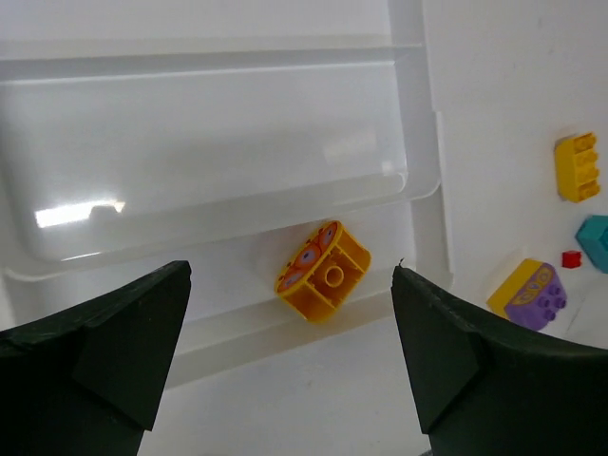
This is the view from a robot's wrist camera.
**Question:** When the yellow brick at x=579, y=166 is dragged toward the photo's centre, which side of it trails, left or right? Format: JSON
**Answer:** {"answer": "right"}

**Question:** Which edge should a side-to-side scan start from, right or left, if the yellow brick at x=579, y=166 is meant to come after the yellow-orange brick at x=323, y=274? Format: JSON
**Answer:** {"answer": "left"}

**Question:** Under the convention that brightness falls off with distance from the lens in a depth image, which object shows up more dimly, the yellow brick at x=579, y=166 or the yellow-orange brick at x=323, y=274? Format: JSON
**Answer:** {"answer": "the yellow brick"}

